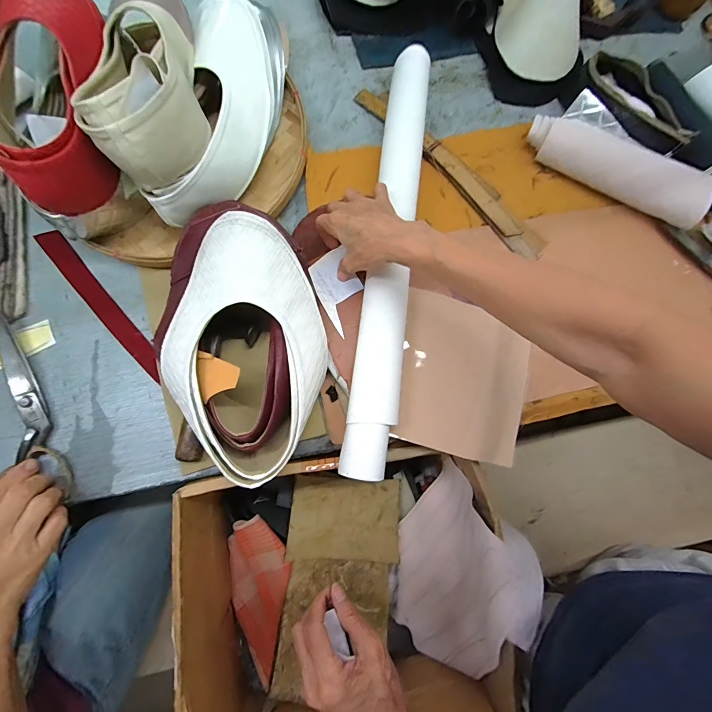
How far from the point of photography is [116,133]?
0.986ft

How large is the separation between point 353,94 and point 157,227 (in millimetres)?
332

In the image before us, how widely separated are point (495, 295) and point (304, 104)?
0.424 m

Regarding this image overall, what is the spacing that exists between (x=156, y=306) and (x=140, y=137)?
0.193 metres

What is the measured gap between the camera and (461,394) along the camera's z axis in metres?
0.422

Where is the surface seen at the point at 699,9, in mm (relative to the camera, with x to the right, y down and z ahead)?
(527, -532, 531)

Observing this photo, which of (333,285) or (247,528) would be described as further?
(247,528)

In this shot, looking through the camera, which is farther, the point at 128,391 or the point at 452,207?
the point at 452,207

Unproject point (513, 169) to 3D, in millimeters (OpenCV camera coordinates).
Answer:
(221, -262, 487)

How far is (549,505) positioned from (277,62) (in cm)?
85.4

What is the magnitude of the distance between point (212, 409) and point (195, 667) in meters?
0.293

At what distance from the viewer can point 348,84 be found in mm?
498

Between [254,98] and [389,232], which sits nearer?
[389,232]

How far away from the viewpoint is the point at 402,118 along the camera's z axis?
1.411ft

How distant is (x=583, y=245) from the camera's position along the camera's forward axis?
0.463 metres

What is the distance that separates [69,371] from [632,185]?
75.3 cm

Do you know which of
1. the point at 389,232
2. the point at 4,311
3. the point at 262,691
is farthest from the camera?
the point at 262,691

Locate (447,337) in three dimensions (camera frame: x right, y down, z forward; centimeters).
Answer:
(11.2, -2.3, 42.3)

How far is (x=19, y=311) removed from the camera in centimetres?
42.9

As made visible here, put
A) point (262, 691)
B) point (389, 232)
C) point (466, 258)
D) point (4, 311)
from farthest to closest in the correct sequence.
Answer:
point (262, 691), point (4, 311), point (389, 232), point (466, 258)

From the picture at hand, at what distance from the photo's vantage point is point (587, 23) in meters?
0.501

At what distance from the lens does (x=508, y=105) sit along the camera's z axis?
500 mm

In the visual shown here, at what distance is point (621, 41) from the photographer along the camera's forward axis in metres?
0.526
